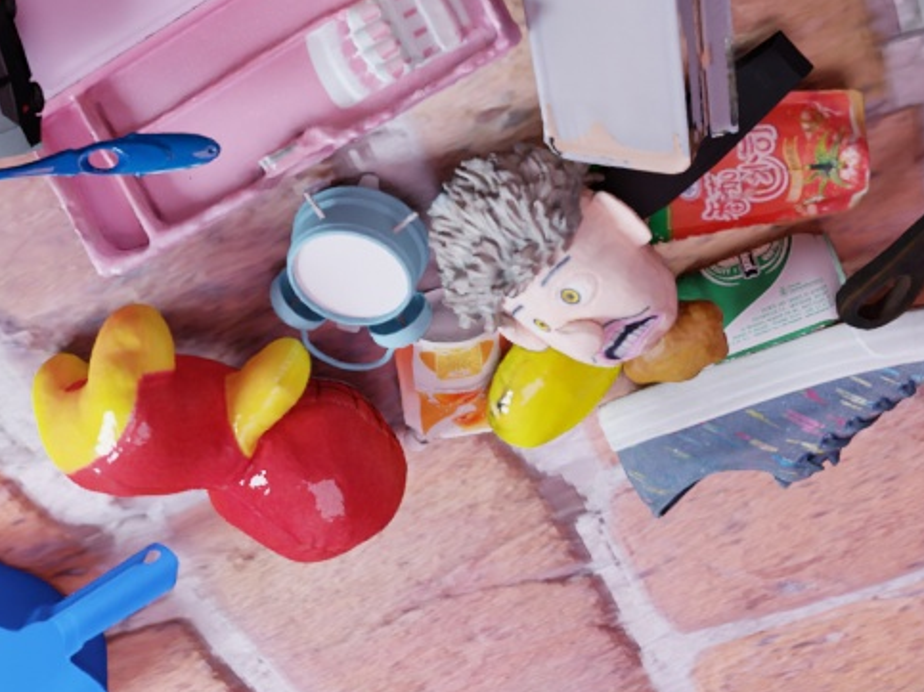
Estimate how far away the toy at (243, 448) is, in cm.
97.0
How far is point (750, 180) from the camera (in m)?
0.884
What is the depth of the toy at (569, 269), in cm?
89.5
